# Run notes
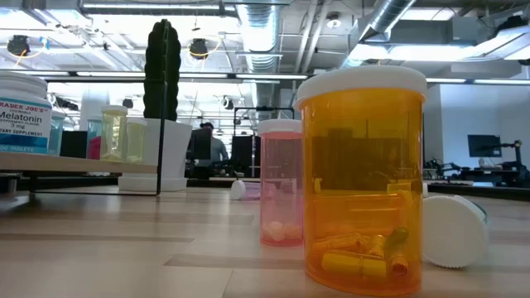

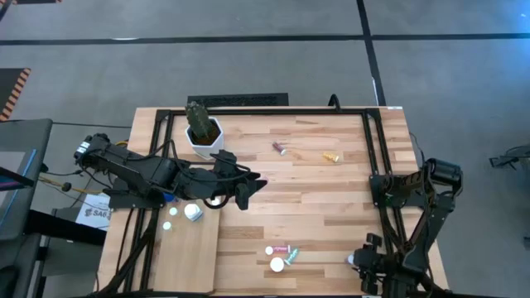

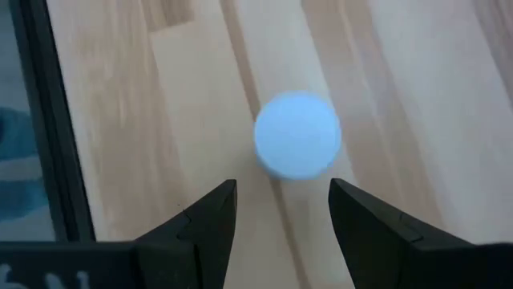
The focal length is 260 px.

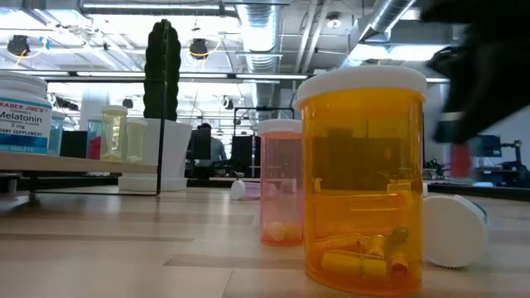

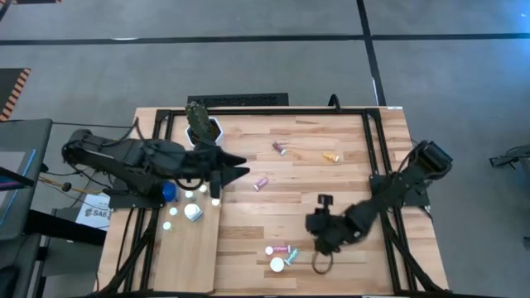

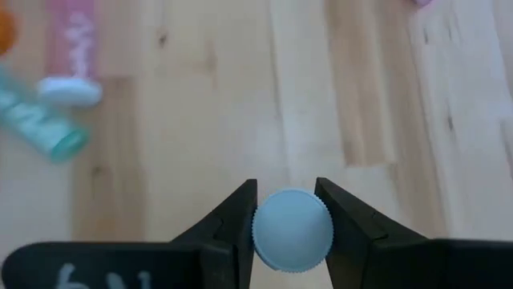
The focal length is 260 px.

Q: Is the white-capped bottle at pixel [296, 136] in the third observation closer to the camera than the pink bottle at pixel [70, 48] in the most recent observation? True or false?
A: True
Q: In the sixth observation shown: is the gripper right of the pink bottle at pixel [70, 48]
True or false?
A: True
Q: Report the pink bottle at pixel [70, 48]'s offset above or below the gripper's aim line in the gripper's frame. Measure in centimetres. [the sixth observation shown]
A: 5.6 cm up
